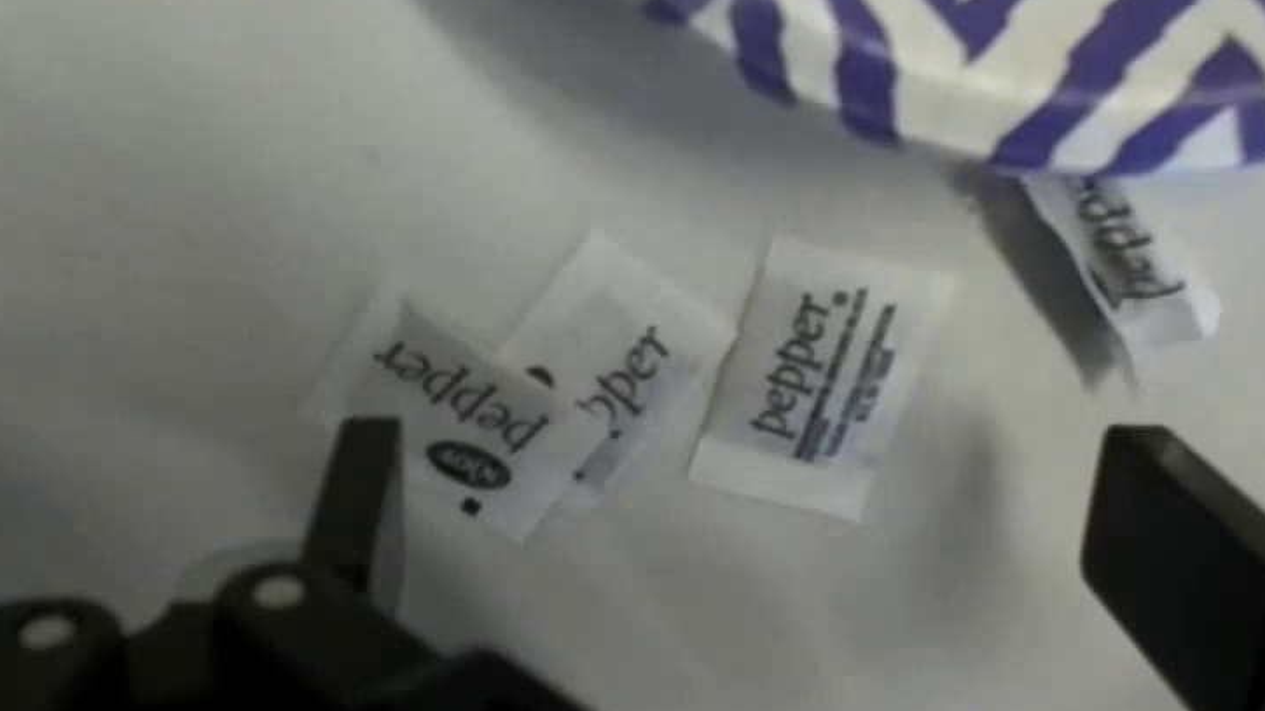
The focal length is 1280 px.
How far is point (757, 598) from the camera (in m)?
0.194
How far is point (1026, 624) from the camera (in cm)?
19.5
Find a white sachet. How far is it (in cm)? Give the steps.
Location: (846, 311)
Edges: (774, 501), (866, 259)
Apparent span = sqrt((866 - 774)^2 + (501 - 259)^2) = 259 px
Real span ≈ 3.8 cm
Distance from the camera = focal length * real span / apparent span = 1280 * 3.8 / 259 = 18.8 cm
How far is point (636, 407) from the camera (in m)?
0.181
